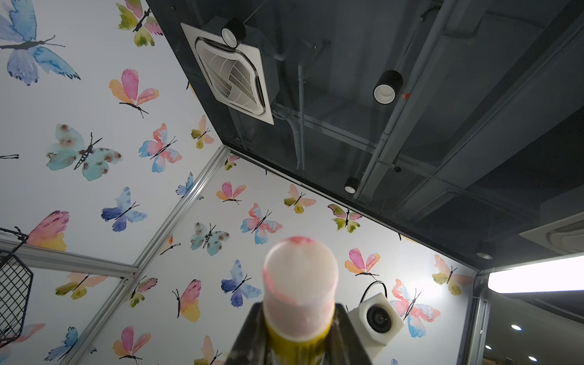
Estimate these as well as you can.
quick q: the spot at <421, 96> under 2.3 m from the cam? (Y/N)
Y
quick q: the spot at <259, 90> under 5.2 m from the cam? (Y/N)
Y
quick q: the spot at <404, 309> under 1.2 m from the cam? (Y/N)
Y
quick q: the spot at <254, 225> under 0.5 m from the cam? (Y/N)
N
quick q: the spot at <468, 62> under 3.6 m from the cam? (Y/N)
Y
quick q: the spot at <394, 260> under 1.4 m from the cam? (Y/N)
Y
